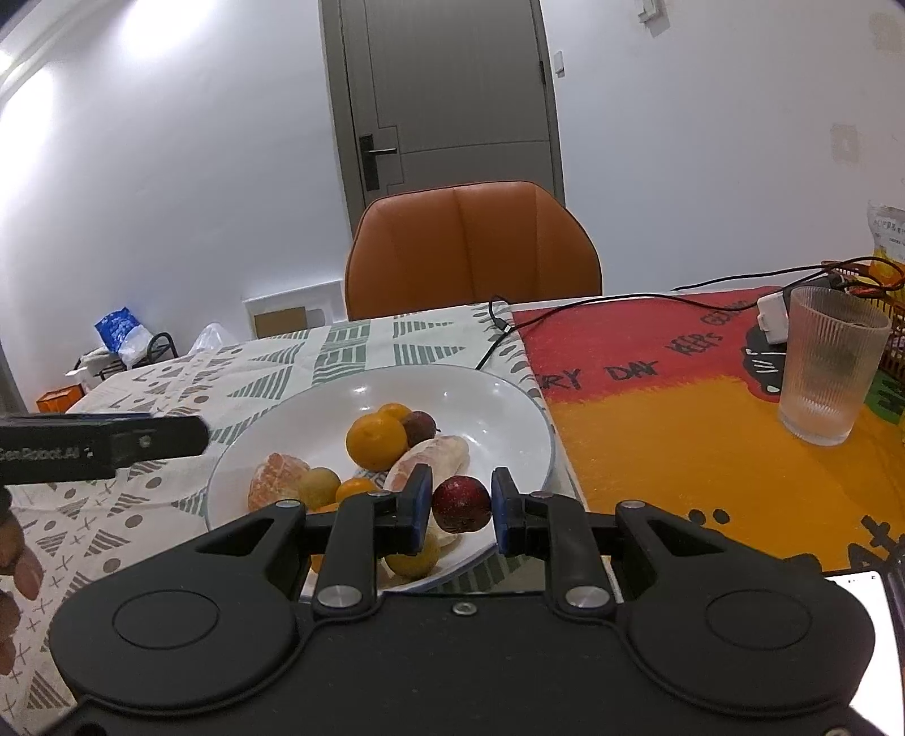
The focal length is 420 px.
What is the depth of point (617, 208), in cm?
118.6
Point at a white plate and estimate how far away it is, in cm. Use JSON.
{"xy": [509, 408], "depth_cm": 26.1}
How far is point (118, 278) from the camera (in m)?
1.500
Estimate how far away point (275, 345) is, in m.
0.515
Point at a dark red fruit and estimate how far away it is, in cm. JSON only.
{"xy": [461, 503], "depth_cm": 11.7}
